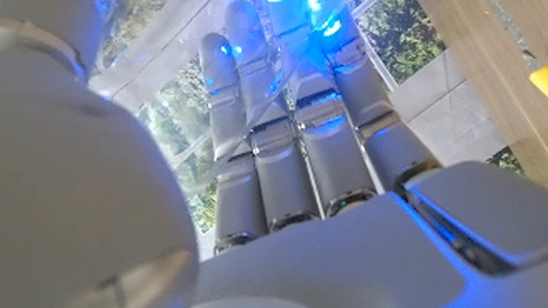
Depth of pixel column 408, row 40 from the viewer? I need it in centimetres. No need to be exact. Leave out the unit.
51
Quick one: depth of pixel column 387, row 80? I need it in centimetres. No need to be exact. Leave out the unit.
53
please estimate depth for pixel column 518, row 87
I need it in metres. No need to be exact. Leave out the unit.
0.32
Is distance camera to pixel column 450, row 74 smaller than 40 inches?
yep
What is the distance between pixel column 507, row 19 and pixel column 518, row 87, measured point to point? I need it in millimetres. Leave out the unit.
90
